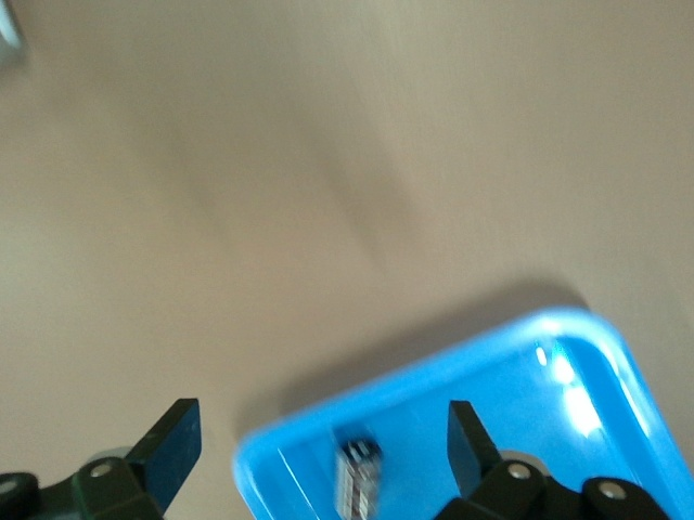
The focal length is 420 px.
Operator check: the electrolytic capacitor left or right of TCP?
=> right
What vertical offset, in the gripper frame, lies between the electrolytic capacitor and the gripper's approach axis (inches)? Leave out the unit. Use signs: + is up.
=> -2.9
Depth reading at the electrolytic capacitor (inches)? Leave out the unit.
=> 11.0
